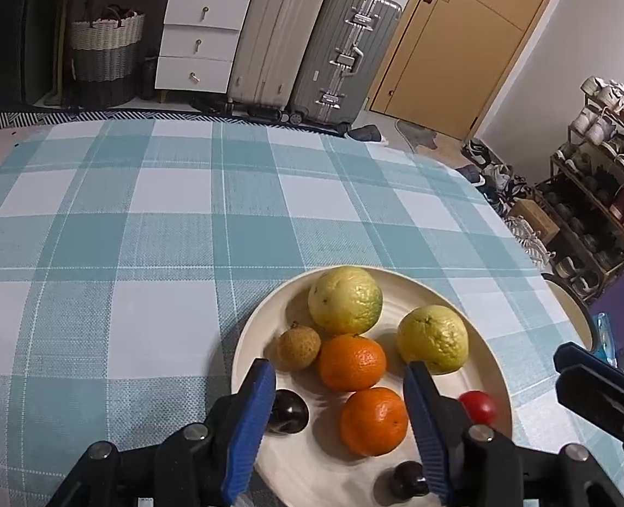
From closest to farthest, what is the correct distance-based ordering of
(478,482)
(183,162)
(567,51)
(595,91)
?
(478,482)
(183,162)
(595,91)
(567,51)

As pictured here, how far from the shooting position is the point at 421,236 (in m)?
0.364

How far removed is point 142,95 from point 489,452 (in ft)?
5.856

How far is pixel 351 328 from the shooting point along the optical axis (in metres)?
0.203

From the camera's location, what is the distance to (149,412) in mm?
162

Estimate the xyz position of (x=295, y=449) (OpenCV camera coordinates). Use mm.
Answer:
(-11, 111, 168)

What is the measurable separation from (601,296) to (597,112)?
0.931 meters

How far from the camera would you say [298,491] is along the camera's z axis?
0.469 ft

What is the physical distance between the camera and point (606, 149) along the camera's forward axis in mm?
1057

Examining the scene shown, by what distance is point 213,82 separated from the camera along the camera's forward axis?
1356 millimetres

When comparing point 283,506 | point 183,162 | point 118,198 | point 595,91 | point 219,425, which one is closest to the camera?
point 219,425

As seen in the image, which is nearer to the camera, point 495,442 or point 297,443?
point 495,442

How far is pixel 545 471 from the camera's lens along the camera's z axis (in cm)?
5.4

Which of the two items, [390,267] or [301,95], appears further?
[301,95]

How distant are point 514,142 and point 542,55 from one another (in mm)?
739

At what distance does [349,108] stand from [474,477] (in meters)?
1.671

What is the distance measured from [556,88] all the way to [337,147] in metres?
2.169

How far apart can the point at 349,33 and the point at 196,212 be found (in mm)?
1368

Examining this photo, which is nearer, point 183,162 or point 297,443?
point 297,443

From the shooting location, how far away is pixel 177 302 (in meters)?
0.221

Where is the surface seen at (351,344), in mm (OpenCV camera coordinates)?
(22, 52, 187)

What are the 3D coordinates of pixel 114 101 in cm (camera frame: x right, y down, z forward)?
(-93.9, -73.1, 126.6)

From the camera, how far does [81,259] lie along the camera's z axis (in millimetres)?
217
